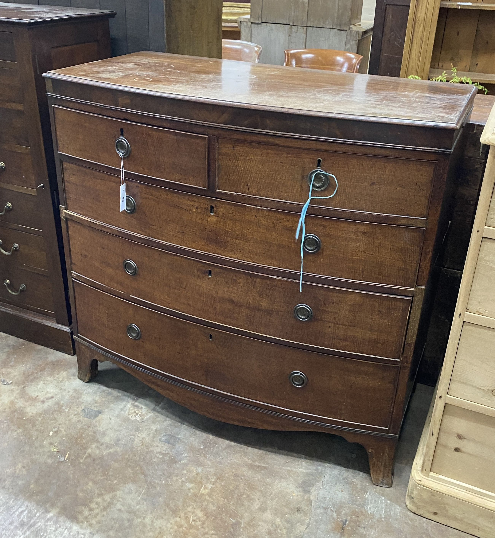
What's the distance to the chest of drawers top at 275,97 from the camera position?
About 211 cm from the camera.
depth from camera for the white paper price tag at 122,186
Roughly 228 cm.
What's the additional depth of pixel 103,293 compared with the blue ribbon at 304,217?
Approximately 43 cm.
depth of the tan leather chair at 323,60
368 cm from the camera.
